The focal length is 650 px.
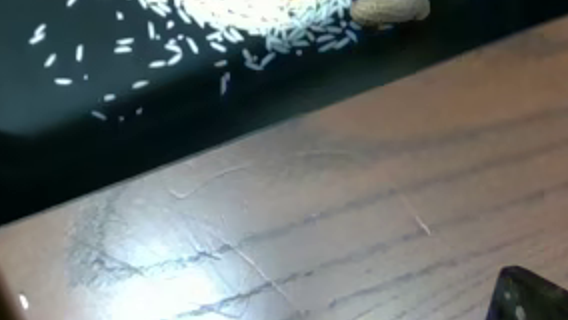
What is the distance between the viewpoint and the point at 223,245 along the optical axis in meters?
0.273

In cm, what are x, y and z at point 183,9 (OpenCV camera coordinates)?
(-3.8, -5.8, 24.2)

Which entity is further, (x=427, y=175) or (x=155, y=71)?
(x=427, y=175)

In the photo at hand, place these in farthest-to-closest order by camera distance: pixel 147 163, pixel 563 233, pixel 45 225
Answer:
pixel 563 233 → pixel 45 225 → pixel 147 163

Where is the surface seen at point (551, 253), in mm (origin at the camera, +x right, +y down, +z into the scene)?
(103, 35, 287)

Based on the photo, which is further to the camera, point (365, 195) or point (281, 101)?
point (365, 195)

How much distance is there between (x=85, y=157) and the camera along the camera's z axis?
0.819 ft

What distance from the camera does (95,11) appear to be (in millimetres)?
239

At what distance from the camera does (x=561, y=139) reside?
275 mm

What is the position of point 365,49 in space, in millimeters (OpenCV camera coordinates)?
(29, -42, 251)

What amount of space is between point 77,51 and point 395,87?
0.409ft

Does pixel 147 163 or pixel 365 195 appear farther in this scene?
pixel 365 195

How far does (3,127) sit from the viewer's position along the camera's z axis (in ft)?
0.812

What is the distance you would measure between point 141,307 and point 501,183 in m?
0.154

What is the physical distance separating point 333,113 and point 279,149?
0.025m

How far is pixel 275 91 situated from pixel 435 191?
0.077 m

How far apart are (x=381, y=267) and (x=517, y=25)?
0.108m

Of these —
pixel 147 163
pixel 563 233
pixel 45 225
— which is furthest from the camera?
pixel 563 233

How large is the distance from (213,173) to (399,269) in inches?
3.35

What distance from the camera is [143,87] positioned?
249 mm

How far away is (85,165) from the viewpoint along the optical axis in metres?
0.246

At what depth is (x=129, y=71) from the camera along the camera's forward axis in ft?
0.809

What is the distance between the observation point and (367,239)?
278 mm
